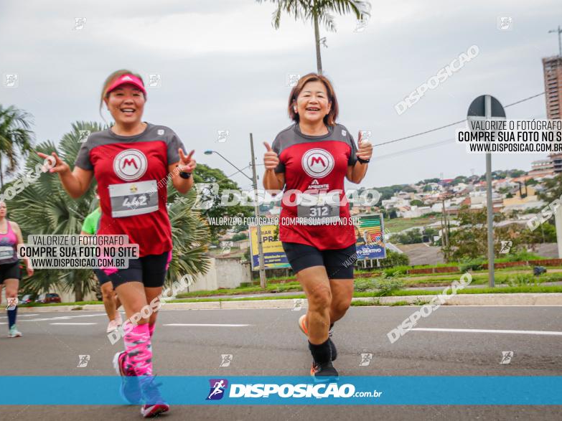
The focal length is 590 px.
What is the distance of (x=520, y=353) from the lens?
4660 mm

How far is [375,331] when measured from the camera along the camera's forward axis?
661 centimetres

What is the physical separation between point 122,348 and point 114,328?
1240 mm

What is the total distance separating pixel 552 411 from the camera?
3.14m

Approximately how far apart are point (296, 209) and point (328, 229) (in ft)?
0.86

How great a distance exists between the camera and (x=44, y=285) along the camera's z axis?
18064 mm

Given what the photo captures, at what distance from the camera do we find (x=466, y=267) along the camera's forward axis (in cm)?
2700

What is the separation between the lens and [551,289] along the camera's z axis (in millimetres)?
9084

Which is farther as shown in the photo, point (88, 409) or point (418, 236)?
point (418, 236)

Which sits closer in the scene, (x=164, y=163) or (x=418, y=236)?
(x=164, y=163)

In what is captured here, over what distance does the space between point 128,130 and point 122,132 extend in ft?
0.15

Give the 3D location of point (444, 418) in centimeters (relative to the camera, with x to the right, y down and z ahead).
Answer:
(89, 113, 318)

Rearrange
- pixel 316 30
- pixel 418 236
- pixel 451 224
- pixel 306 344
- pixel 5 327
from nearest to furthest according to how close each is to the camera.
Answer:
1. pixel 306 344
2. pixel 5 327
3. pixel 316 30
4. pixel 451 224
5. pixel 418 236

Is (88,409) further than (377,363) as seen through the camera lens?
No

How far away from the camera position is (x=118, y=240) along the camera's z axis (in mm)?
3840

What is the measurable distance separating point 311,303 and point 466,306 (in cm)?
549

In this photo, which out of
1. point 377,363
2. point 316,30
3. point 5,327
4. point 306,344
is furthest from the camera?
point 316,30

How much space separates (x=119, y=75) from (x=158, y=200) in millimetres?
887

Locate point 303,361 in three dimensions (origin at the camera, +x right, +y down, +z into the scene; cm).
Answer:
(20, 133, 519)

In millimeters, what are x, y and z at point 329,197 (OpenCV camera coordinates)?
(342, -91, 4130)

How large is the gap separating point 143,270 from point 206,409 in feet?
3.26

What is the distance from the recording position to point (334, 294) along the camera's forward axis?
13.8 ft

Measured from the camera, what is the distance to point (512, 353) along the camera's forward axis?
15.4 feet
